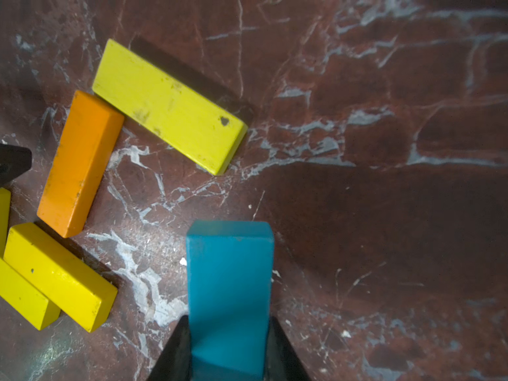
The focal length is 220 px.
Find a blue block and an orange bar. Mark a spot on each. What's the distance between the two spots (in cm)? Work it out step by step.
Blue block: at (228, 248), depth ≈ 7.3 cm
Orange bar: at (94, 122), depth ≈ 13.2 cm
Difference across the image ≈ 9.8 cm
Depth difference = 13.2 - 7.3 = 5.9 cm
Total distance = √(difference across the image² + depth difference²) = √(9.8² + 5.9²) = 11.4 cm
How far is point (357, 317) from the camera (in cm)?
11.8
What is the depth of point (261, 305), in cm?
7.7
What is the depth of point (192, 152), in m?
0.12
